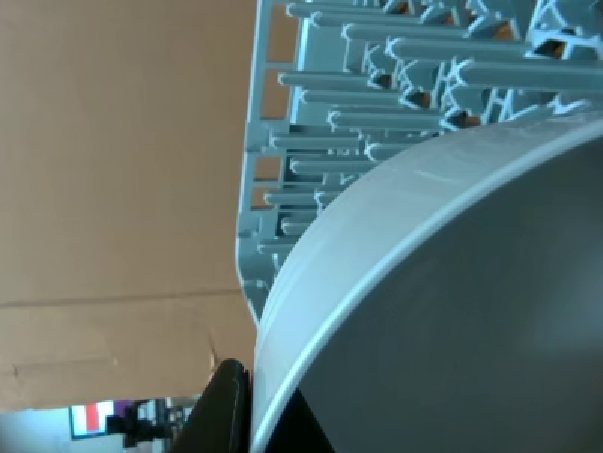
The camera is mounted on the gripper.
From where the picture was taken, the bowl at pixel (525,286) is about 140 mm away.
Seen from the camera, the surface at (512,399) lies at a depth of 152 mm.
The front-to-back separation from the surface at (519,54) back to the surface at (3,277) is 255 mm.
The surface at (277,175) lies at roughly 486 mm from the camera.
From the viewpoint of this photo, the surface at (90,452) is 2378 mm away.
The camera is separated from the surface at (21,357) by 540 mm.
